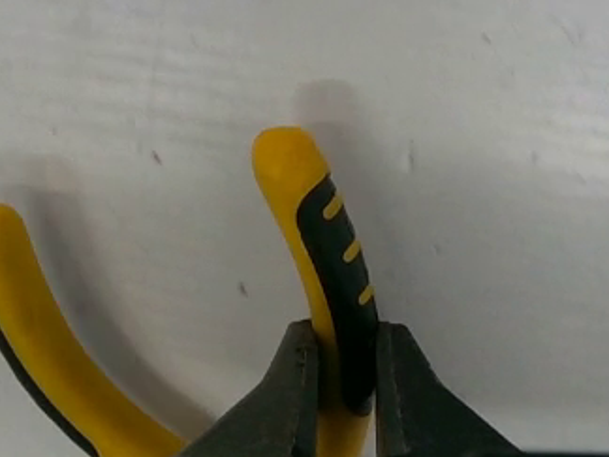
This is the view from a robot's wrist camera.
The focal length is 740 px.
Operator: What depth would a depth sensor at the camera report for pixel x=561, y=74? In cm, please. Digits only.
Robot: 13.2
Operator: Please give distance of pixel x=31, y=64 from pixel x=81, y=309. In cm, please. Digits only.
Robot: 5.3
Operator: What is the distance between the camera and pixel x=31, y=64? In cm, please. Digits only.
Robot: 14.3
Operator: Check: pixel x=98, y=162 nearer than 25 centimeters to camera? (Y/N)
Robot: Y
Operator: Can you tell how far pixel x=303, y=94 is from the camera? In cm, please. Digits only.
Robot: 13.9
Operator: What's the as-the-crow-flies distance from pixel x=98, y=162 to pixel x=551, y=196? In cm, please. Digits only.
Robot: 8.9
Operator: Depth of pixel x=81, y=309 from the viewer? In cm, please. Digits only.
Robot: 16.3
